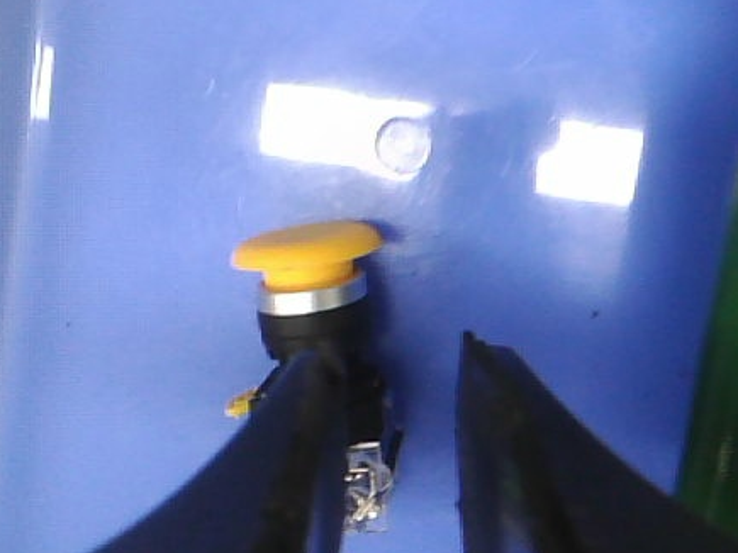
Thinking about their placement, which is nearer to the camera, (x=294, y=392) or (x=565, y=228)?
(x=294, y=392)

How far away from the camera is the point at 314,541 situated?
0.098 metres

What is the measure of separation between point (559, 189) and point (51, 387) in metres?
0.156

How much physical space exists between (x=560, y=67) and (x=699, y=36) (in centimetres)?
3.5

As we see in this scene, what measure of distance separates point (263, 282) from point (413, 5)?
0.083m

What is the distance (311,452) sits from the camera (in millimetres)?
99

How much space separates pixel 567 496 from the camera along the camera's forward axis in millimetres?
84

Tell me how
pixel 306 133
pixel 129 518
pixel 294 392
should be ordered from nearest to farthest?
pixel 294 392, pixel 306 133, pixel 129 518

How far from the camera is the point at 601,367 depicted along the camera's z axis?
22.5 cm

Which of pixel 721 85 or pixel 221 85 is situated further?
pixel 221 85

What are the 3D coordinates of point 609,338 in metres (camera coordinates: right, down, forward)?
(0.065, 0.017, 0.224)

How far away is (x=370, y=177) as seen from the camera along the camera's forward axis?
8.91 inches

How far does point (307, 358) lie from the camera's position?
126 millimetres

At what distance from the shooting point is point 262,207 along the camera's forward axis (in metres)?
0.233

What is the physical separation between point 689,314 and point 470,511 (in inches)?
4.55

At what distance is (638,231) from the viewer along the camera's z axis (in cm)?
21.7

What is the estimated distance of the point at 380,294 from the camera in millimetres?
232

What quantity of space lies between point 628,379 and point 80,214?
0.159 meters

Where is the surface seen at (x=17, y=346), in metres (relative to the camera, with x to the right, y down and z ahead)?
(-0.102, 0.020, 0.249)

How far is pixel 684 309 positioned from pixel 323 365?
0.428 feet

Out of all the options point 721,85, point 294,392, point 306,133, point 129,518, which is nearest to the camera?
point 294,392

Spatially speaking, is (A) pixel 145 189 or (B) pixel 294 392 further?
(A) pixel 145 189

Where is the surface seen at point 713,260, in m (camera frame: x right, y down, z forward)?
(0.089, -0.004, 0.214)
